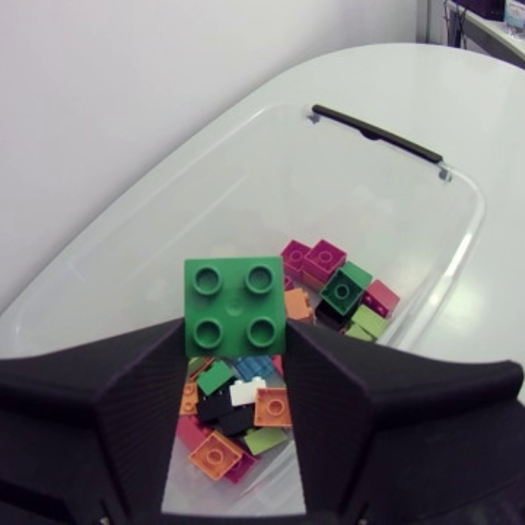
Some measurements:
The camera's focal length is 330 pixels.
Prompt: What width must the gripper clear to close on the green brick at (x=235, y=304)?
A: 48 mm
B: 31 mm
C: 20 mm
Response: B

